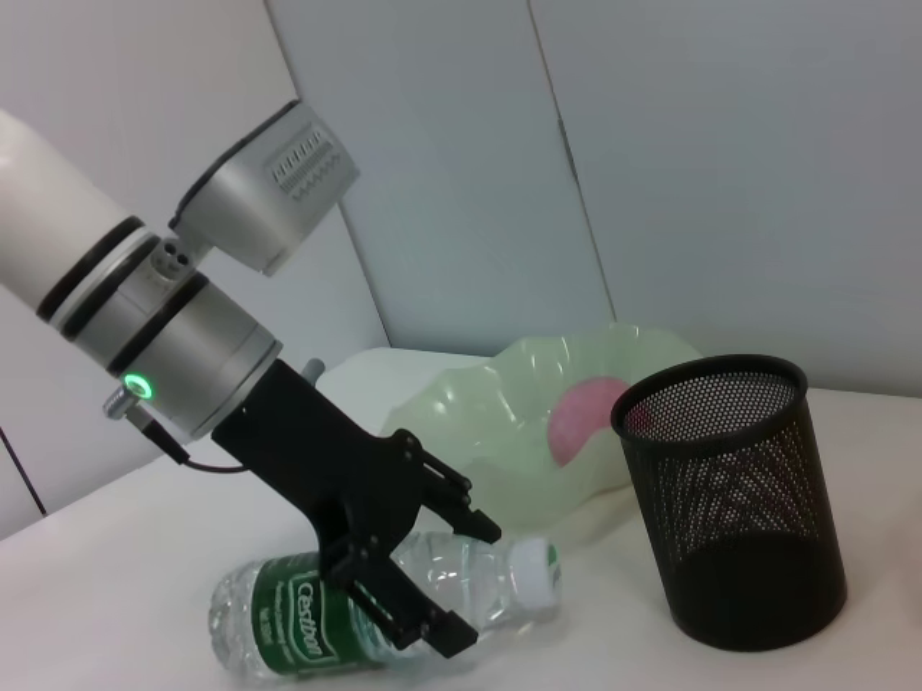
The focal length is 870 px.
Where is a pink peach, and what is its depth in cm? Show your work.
Position in the image: (585, 411)
Edges: (549, 444), (620, 379)
Size in the image = sqrt((620 - 549)^2 + (444 - 379)^2) = 96 px
Actual size: about 6.1 cm
Distance from the camera = focal length * actual size / size in the image = 870 * 6.1 / 96 = 55.3 cm
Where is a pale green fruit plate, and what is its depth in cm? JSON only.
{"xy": [489, 411], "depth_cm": 65.1}
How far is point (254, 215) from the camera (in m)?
0.34
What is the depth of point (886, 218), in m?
0.50
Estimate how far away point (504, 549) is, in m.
0.44
